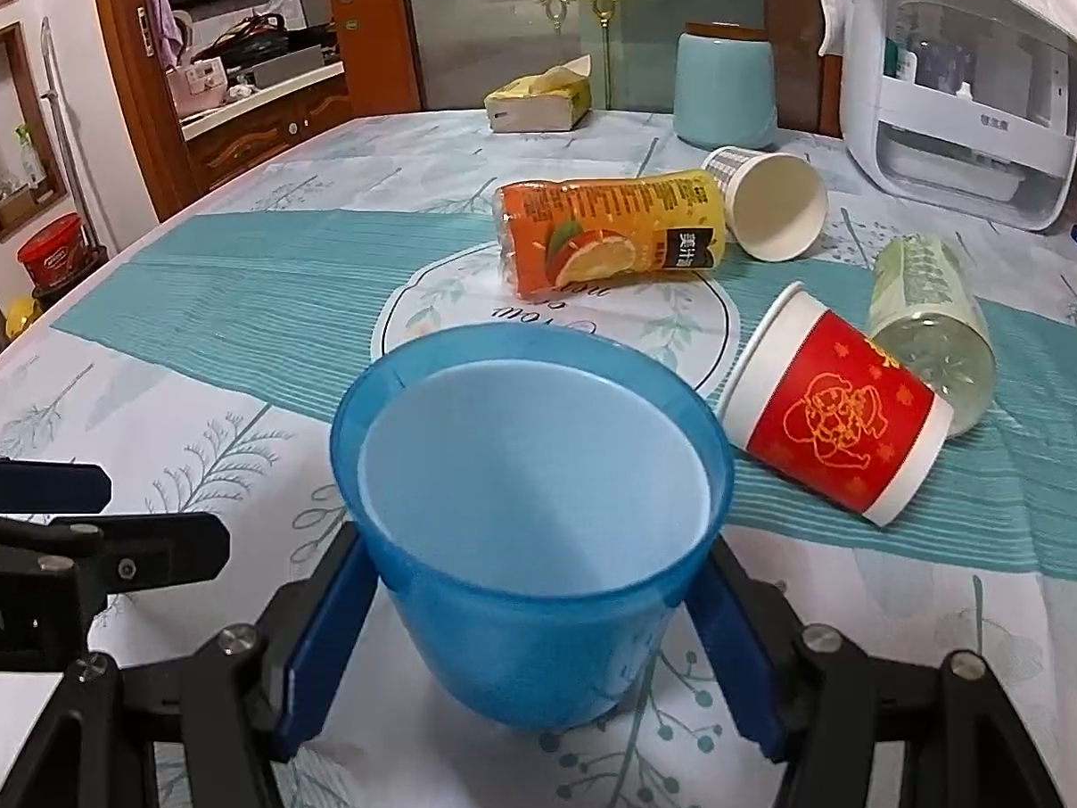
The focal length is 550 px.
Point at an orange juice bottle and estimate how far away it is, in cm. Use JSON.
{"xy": [587, 228], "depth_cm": 27.6}
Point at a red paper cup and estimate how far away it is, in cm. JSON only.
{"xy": [815, 401], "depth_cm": 16.0}
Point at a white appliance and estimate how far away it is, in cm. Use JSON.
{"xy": [938, 131], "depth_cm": 33.6}
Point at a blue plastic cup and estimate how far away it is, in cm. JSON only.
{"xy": [537, 486], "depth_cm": 9.8}
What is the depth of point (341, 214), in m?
0.45
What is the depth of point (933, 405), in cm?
14.8
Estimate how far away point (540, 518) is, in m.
0.09
